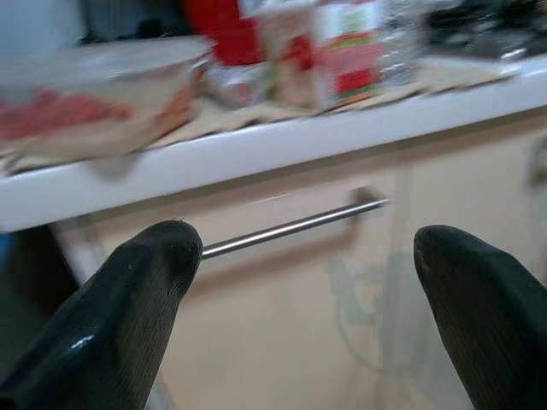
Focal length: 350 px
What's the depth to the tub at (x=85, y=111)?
It's about 0.240 m away.
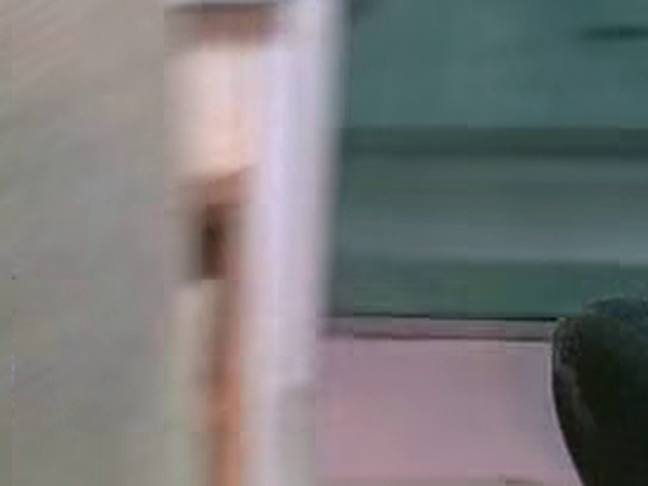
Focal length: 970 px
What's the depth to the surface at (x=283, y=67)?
It's about 0.667 m away.
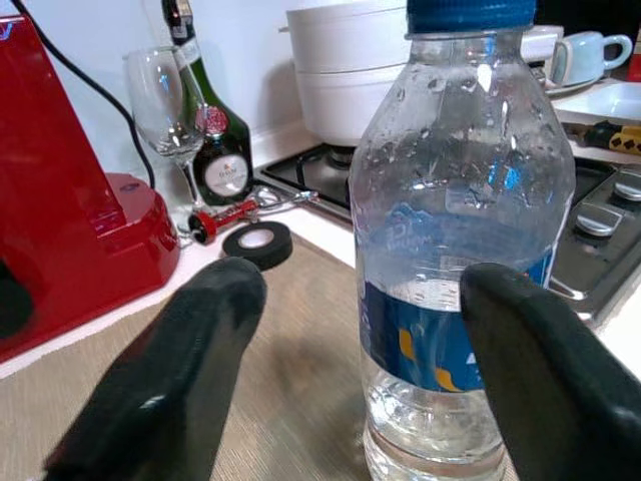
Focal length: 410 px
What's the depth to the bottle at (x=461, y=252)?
It's about 0.107 m away.
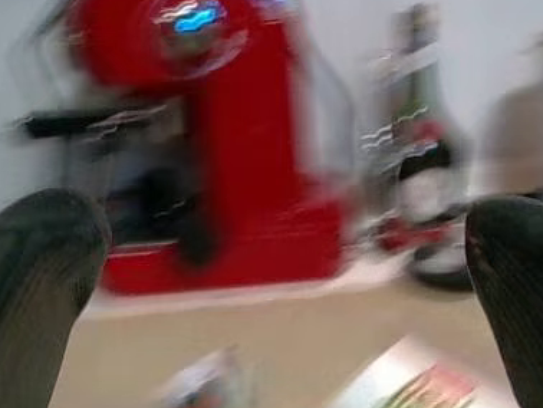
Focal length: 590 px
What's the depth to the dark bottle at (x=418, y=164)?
It's about 0.659 m away.
